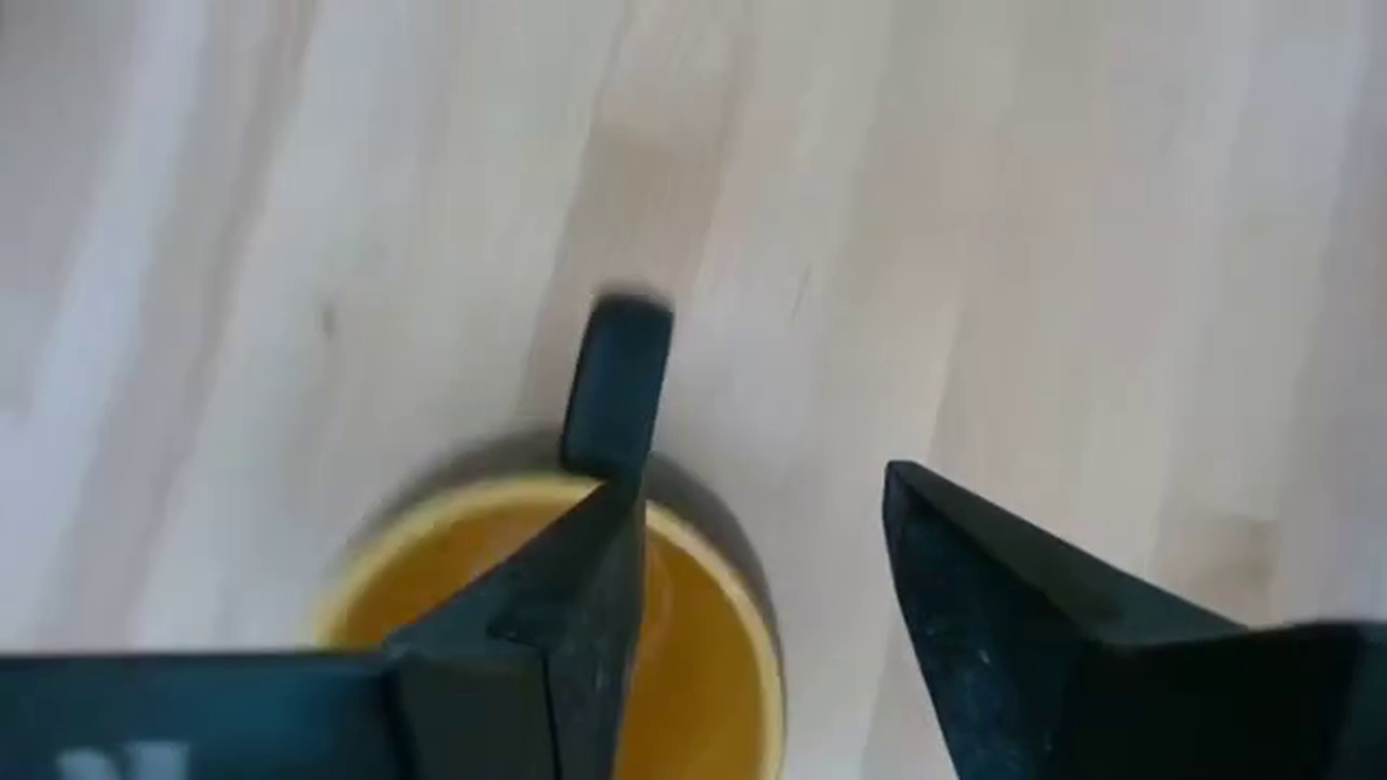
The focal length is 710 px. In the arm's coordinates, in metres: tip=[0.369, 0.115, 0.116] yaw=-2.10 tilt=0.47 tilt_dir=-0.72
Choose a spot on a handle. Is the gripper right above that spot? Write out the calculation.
Handle: pixel (618, 378)
Going straight down, the gripper lands at: (689, 486)
Error right in the image ≈ -0.023 m
Error up in the image ≈ 0.034 m
Image right, in the arm's axes = (cos(yaw), sin(yaw)) = (cos(-2.10), sin(-2.10)) = (-0.505, -0.863)
Image up, in the arm's axes = (-sin(yaw), cos(yaw)) = (0.863, -0.505)
Move = error right × image right + error up × image up = -0.023 × (-0.505, -0.863) + 0.034 × (0.863, -0.505) = (0.041, 0.003) m
New position = tip + move = (0.369, 0.115) + (0.041, 0.003) = (0.410, 0.118) m
Length of the move = √(0.041² + 0.003²) = 0.041 m
Lined up (within 0.02 m)? 0.041 ≥ 0.02, so no
